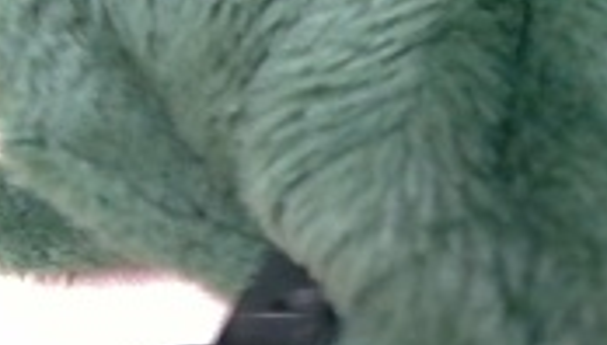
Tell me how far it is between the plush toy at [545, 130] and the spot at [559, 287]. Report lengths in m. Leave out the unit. 0.014
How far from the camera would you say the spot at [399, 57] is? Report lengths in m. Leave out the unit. 0.068
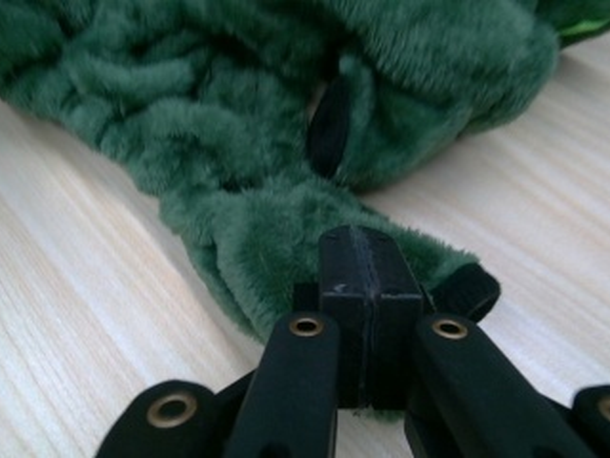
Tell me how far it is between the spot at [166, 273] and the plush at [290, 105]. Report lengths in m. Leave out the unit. 0.077
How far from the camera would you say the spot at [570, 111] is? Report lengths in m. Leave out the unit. 0.176
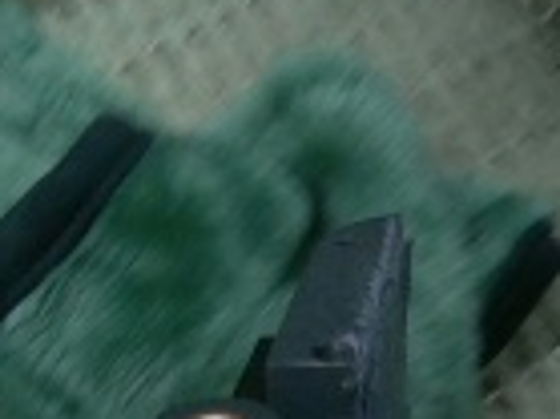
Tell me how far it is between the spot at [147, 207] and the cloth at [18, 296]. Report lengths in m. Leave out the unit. 0.032
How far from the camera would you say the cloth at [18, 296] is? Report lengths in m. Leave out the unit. 0.198
